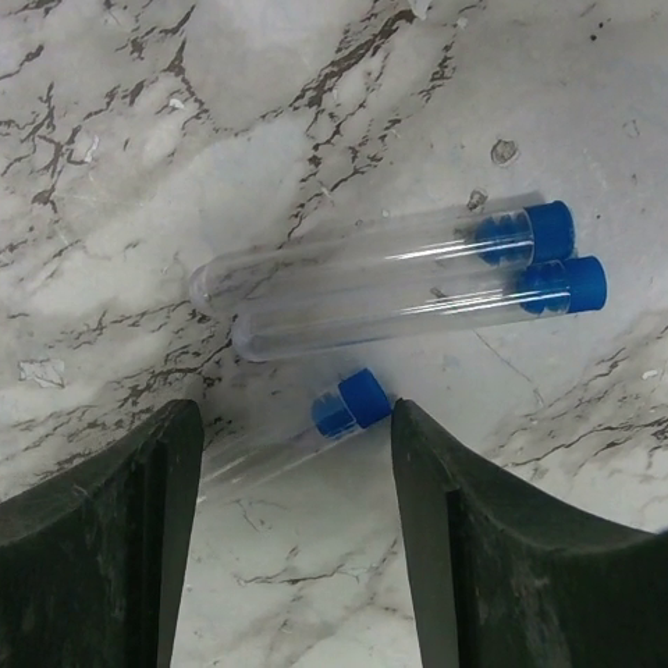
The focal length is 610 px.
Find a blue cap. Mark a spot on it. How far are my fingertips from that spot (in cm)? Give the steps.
Where the fingertips would meet: pixel (295, 414), depth ~ 14.9 cm
Blue cap: pixel (348, 409), depth ~ 15.1 cm
Forward = object depth - fingertip depth = 15.1 - 14.9 = 0.2 cm
Right of the fingertips ~ 1.3 cm
Down from the fingertips ~ -0.1 cm
Straight-line distance = sqrt(forward**2 + right**2 + down**2) = sqrt(0.2**2 + 1.3**2 + (-0.1)**2) = 1.3 cm
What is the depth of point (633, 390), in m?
0.154
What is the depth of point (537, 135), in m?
0.133
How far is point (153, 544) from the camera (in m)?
0.103
